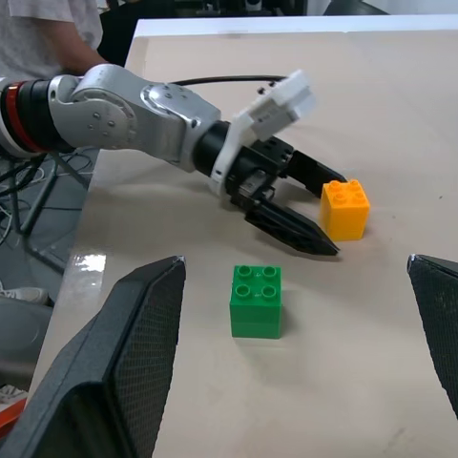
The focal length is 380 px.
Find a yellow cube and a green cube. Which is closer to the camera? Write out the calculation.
Yellow cube: at (345, 205), depth ≈ 27.6 cm
Green cube: at (257, 283), depth ≈ 21.4 cm
Compare the depths: 21.4 < 27.6
Answer: green cube
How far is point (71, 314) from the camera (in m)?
0.263
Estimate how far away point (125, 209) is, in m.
0.320
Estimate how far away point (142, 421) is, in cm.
6.7
